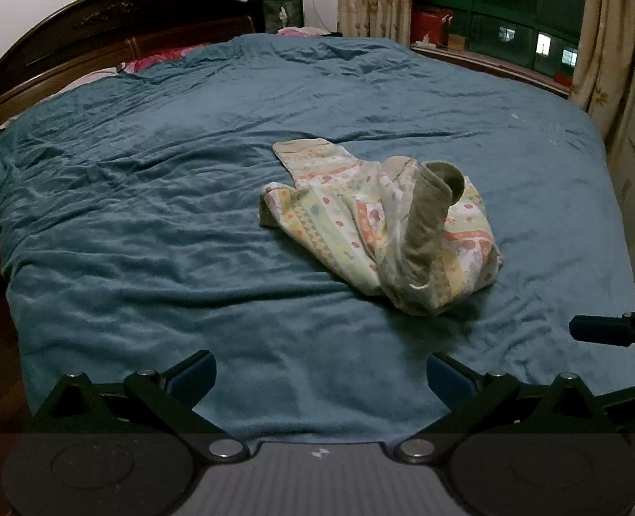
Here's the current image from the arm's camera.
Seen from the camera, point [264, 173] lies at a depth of 50.5 centimeters.
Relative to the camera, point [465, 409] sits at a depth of 7.4 centimeters.
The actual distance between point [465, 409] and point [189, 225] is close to 41.0 centimeters.
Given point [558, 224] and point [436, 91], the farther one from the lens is point [436, 91].
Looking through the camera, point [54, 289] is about 32.2 centimeters away.
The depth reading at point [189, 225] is 41.6 centimeters.
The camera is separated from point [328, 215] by 35.0 centimeters.
